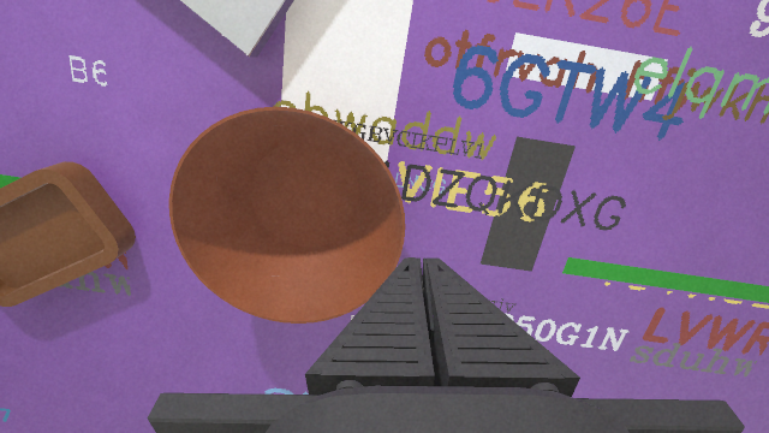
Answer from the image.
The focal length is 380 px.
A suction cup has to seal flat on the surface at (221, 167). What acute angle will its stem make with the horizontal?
31°
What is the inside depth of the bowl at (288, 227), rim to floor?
4 cm
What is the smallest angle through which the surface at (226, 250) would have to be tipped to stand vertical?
28°
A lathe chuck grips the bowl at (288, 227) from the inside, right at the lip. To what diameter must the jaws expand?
10 cm
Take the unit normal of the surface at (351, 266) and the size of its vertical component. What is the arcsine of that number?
31°
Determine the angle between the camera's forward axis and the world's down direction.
22°
